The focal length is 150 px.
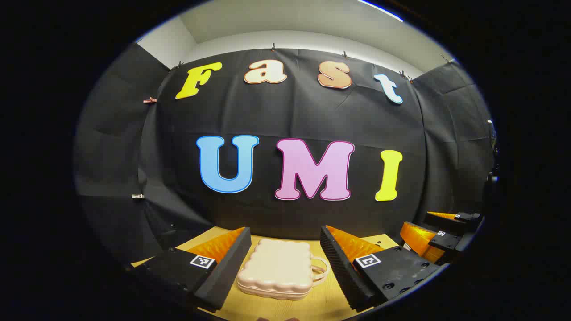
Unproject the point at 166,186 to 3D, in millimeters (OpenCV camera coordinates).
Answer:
(-719, 154, 634)

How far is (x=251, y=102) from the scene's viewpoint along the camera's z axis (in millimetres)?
653

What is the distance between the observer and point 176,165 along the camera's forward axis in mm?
642

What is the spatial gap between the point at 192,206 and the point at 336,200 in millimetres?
829

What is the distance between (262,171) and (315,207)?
0.32 m

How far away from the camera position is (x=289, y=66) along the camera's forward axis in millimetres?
669

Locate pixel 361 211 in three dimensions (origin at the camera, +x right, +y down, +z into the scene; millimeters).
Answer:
(409, 290, 653)

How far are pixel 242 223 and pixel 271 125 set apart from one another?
624 mm

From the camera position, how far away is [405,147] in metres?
0.65

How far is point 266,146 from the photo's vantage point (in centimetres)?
64.5

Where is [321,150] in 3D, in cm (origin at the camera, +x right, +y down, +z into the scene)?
(16.9, -7.0, 64.5)

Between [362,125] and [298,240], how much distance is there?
2.676ft

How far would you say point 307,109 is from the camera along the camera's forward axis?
0.66 meters

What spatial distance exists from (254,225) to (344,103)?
0.91m

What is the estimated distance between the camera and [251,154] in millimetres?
643

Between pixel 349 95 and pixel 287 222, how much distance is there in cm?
86.8

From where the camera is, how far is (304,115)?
654mm

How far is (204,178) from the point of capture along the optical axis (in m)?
0.64

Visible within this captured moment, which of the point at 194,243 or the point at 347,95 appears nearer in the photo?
the point at 194,243

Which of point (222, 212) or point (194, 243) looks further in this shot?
point (222, 212)
